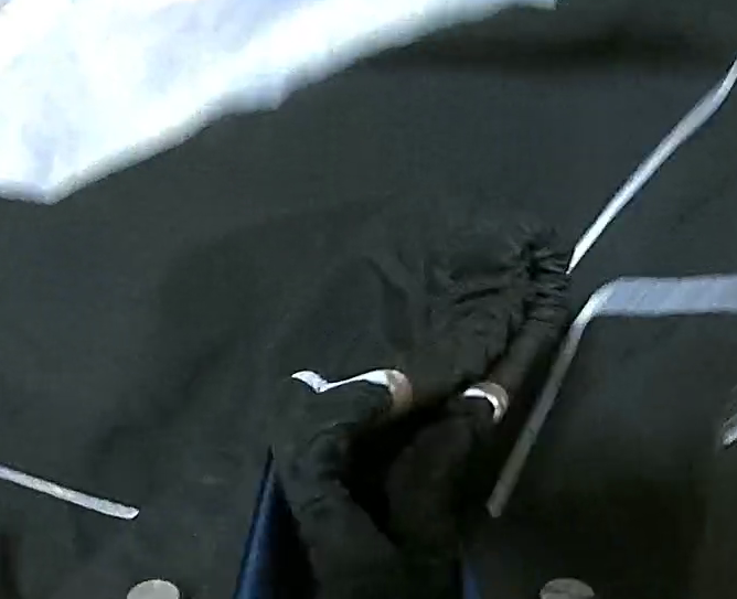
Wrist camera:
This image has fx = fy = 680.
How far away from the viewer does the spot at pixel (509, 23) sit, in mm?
~223 millimetres
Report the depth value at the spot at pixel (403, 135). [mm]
~225 millimetres
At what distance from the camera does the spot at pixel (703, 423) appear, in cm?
~14.7 centimetres
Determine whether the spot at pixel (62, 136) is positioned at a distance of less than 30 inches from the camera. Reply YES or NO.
YES
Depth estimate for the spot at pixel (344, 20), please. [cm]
~31.7 centimetres
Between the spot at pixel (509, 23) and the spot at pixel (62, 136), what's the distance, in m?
~0.257 metres
